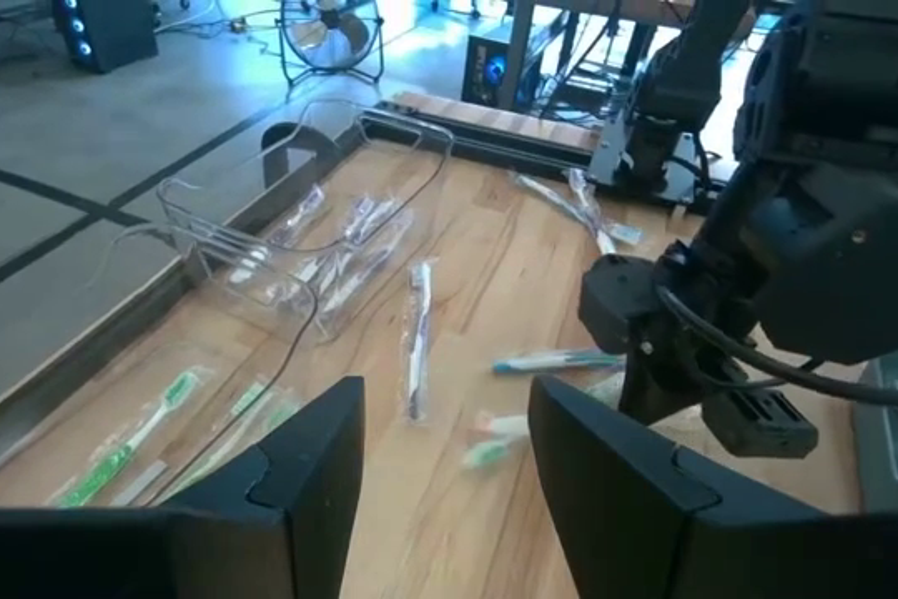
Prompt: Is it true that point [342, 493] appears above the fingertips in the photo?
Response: No.

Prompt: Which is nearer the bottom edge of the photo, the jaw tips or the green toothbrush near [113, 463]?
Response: The green toothbrush near [113, 463] is closer to the bottom edge than the jaw tips.

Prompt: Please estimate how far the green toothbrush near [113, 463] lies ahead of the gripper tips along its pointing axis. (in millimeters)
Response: About 198 millimeters, forward only.

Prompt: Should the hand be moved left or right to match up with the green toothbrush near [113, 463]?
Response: It's left for the green toothbrush near [113, 463].

